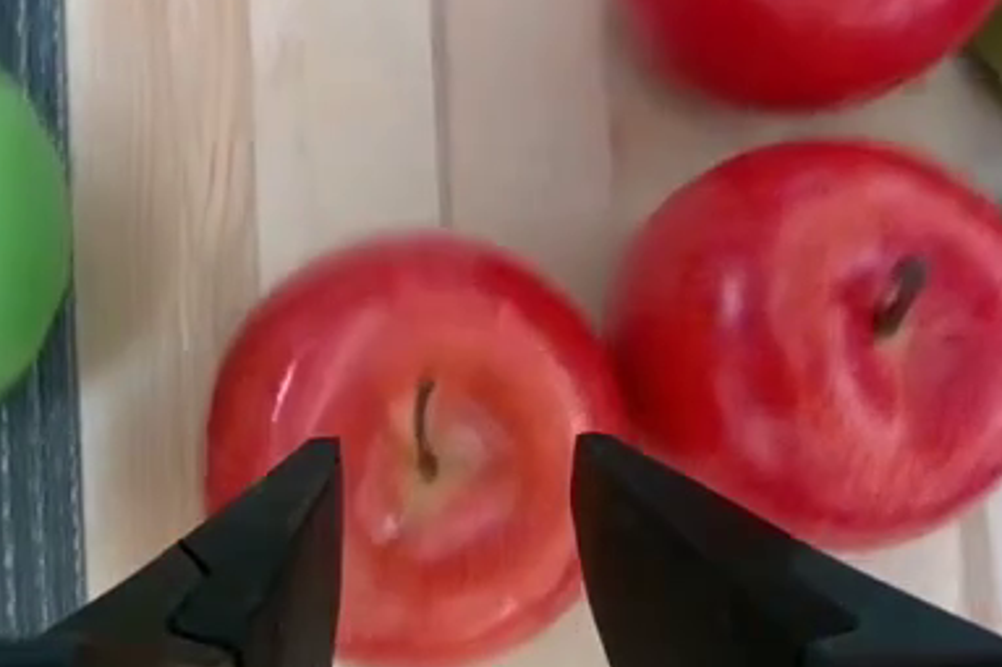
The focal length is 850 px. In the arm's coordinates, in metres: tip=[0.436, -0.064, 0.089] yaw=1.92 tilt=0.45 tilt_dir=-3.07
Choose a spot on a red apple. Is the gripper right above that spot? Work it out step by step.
Red apple: pixel (412, 451)
Where the gripper would land: (423, 462)
Offset right in the image ≈ -0.002 m
Offset up in the image ≈ 0.002 m
Image right, in the arm's axes = (cos(yaw), sin(yaw)) = (cos(1.92), sin(1.92)) = (-0.342, 0.940)
Image up, in the arm's axes = (-sin(yaw), cos(yaw)) = (-0.940, -0.342)
Move = offset right × image right + offset up × image up = -0.002 × (-0.342, 0.940) + 0.002 × (-0.940, -0.342) = (-0.001, -0.003) m
Goal = tip + move = (0.436, -0.064) + (-0.001, -0.003) = (0.435, -0.067) m
Distance to move = √((-0.001)² + (-0.003)²) = 0.003 m
Lined up (within 0.02 m)? 0.003 < 0.02, so yes
